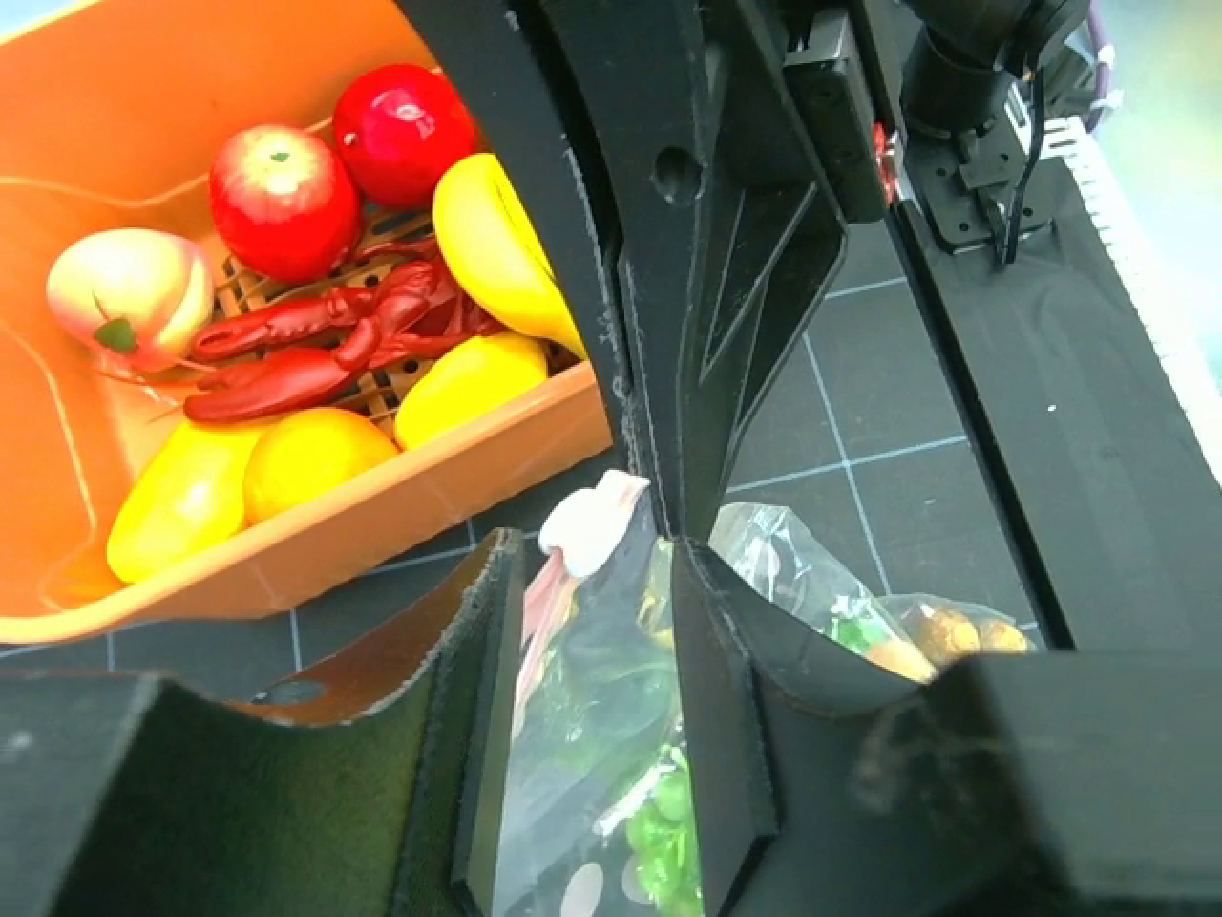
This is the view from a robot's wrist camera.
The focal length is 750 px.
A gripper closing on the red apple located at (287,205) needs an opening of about 0.075 metres.
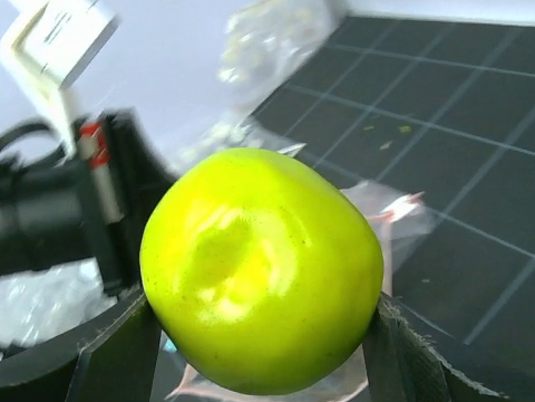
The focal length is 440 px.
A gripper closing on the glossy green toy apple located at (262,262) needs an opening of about 0.069 metres.
